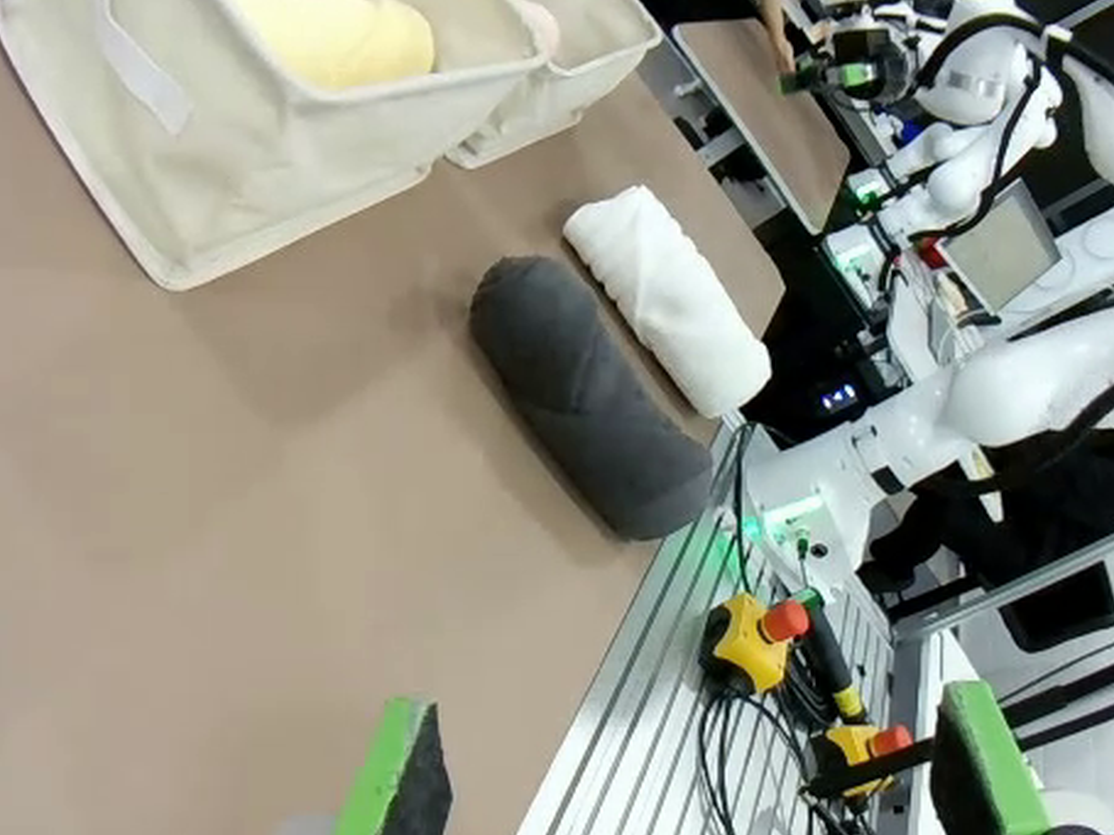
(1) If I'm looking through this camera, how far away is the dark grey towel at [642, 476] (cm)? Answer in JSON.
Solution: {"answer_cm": 57.0}
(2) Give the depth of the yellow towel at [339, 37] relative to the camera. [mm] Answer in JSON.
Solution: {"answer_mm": 465}
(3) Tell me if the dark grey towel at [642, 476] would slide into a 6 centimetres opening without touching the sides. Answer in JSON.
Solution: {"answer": false}
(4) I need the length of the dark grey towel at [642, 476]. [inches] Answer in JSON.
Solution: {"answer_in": 8.3}
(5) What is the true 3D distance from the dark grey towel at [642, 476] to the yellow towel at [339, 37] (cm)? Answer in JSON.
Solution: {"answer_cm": 33.7}
